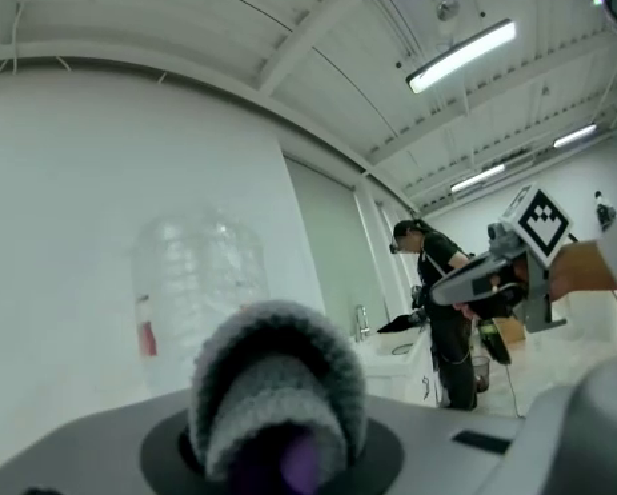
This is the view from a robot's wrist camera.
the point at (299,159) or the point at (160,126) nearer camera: point at (160,126)
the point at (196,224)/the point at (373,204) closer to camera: point at (196,224)
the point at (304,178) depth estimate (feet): 6.6
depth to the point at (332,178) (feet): 8.3
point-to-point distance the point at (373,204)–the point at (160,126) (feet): 8.2
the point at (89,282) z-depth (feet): 1.4
